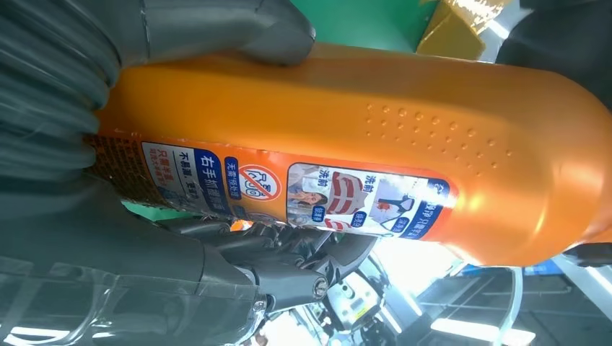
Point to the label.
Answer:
[289, 191]

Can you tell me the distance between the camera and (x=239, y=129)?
97 millimetres

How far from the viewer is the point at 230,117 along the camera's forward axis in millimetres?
97
